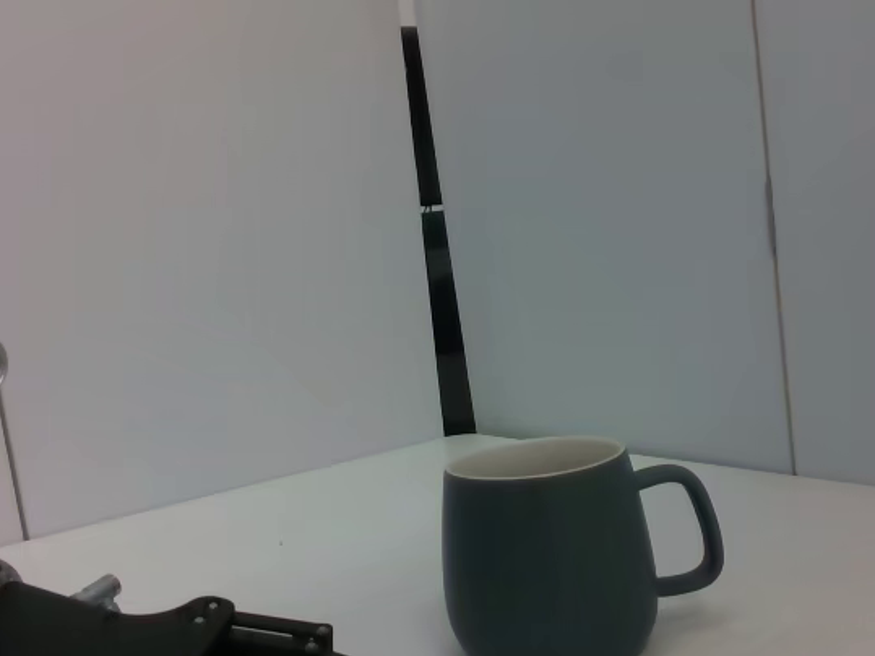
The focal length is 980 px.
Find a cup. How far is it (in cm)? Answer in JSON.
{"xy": [552, 583], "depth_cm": 40.6}
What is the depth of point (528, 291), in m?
0.91
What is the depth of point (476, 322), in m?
0.99
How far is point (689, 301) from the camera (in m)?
0.74
